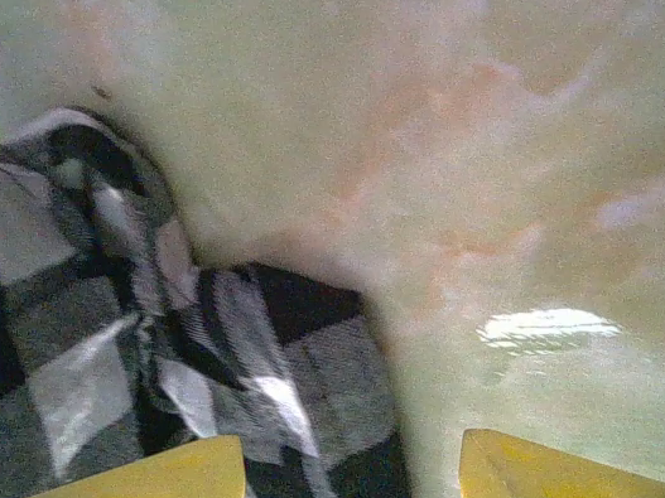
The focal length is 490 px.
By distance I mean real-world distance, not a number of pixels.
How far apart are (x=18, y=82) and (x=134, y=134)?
2.82 inches

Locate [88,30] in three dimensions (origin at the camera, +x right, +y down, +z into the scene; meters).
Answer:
(-0.075, -0.068, 0.154)

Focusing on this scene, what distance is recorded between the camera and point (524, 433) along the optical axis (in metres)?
0.12

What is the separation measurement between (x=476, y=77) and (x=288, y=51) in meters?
0.04

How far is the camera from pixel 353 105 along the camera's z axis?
10.9 centimetres

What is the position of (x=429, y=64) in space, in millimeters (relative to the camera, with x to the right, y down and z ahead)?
(19, -35, 95)

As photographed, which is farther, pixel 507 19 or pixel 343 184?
pixel 343 184

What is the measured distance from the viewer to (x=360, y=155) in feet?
0.38

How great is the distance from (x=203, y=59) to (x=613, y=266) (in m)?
0.11

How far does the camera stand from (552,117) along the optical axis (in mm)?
86

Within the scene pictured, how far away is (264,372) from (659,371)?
10.0 centimetres

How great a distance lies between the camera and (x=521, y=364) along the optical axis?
11.3cm

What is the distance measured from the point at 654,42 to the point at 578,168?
0.073 feet

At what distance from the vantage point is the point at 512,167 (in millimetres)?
94

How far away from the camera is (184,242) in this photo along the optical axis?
0.567 feet

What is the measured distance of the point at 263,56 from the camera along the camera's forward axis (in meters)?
0.12

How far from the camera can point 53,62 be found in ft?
0.57

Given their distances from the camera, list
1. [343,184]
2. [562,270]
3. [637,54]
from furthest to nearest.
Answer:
[343,184], [562,270], [637,54]

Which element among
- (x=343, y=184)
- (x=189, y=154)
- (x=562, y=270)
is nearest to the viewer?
(x=562, y=270)

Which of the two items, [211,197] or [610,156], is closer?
[610,156]

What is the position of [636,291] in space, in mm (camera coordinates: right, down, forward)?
(57, 8, 90)
